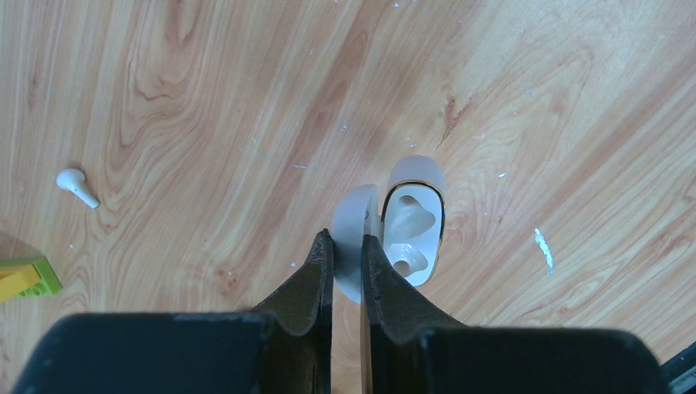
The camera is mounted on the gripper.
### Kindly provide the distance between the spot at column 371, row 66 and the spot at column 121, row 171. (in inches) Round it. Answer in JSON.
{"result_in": 7}

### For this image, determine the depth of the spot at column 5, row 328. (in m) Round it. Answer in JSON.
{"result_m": 0.36}

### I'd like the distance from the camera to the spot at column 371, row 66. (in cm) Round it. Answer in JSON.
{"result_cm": 20}

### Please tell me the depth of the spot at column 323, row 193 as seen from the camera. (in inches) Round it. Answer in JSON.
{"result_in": 9}

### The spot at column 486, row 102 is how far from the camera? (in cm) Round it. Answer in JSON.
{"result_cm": 20}

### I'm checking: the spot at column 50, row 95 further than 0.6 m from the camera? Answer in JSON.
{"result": false}

